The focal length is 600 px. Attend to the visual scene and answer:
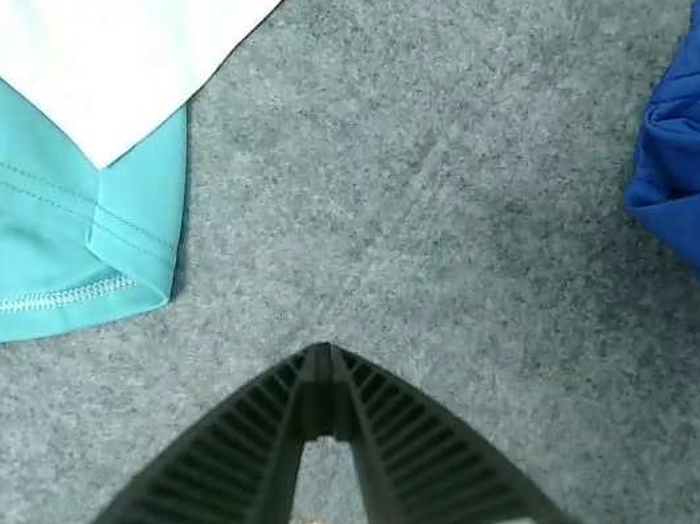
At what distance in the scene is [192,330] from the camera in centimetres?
24.7

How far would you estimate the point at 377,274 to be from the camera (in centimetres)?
24.4

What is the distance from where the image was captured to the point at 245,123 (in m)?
0.24

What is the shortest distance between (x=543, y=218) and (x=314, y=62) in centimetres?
11.2

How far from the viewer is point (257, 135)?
24.0 cm

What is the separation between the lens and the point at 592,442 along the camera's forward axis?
251 mm

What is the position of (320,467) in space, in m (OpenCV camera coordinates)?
(-0.012, 0.085, 0.248)

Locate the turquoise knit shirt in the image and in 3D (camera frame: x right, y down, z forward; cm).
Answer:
(24, 257), at (-12.9, -0.2, 24.1)

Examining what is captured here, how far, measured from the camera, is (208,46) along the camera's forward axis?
0.766 feet

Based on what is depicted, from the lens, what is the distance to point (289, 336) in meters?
0.25

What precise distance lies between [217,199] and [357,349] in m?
0.08

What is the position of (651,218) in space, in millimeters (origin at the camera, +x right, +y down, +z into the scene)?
(113, -16, 221)

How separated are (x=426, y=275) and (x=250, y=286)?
0.07 meters

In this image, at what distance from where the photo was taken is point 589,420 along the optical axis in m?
0.25

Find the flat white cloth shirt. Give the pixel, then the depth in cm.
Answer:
[105, 19], 22.2 cm

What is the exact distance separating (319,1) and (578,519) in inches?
9.43
